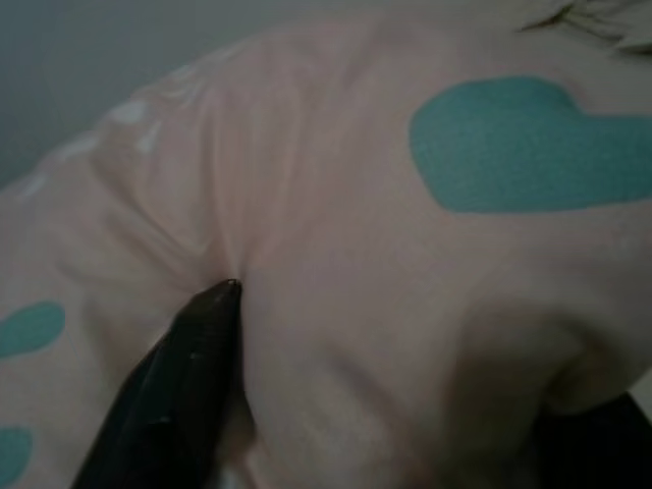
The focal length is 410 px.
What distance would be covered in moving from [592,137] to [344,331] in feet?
0.158

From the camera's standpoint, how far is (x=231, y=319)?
0.285ft

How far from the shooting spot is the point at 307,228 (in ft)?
0.269

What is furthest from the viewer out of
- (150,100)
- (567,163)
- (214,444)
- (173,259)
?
(150,100)

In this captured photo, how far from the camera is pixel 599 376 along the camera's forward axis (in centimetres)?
6.0

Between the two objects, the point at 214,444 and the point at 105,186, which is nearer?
the point at 214,444

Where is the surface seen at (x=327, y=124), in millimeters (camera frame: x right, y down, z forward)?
(0, -26, 91)

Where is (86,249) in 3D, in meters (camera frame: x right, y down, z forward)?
(-0.063, 0.002, 0.108)

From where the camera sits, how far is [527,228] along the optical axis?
0.059 meters

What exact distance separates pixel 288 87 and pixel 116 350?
0.247 ft

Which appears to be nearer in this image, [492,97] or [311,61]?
[492,97]

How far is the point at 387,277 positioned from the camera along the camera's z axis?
6.6cm

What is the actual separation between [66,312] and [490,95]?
0.335 feet

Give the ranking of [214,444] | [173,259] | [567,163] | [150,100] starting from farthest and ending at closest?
[150,100] > [173,259] > [214,444] > [567,163]

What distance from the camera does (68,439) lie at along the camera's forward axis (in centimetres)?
8.2

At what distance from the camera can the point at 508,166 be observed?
0.063m

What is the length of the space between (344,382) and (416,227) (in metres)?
0.027

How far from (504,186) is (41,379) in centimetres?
10.0

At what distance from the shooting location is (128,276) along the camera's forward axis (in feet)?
0.338

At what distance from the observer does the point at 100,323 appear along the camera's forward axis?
0.310 feet

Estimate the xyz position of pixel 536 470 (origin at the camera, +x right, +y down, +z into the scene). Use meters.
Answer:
(0.033, 0.036, 0.065)

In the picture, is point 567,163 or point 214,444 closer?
point 567,163
